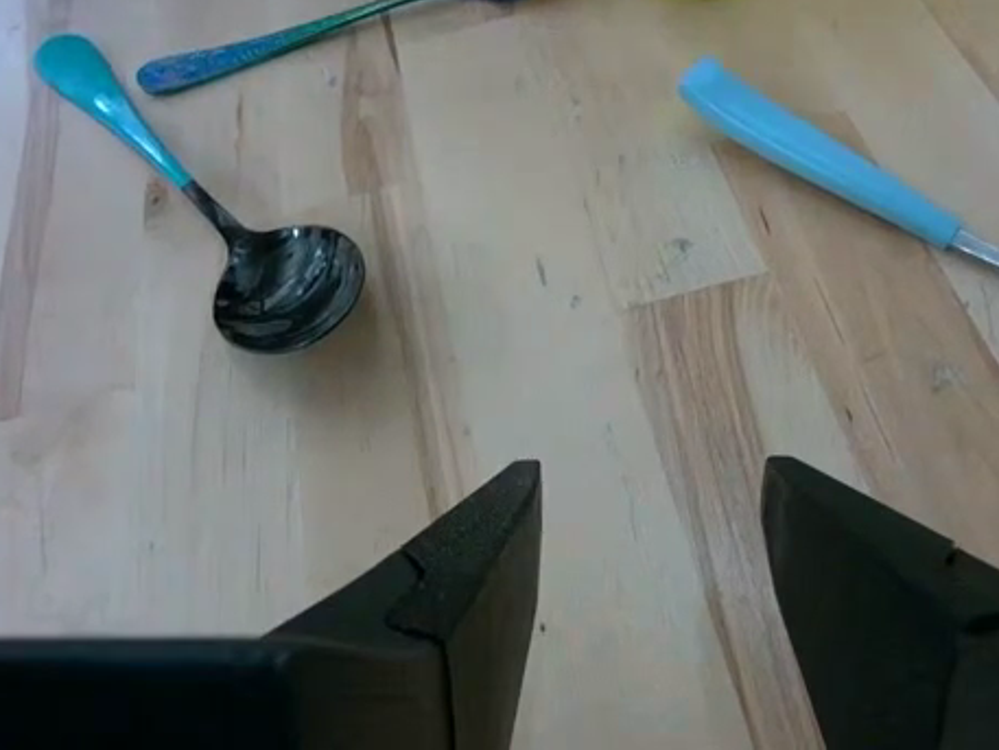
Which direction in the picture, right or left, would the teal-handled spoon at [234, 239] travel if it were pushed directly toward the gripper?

right

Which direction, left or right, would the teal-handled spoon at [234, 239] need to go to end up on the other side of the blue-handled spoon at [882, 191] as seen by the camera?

right

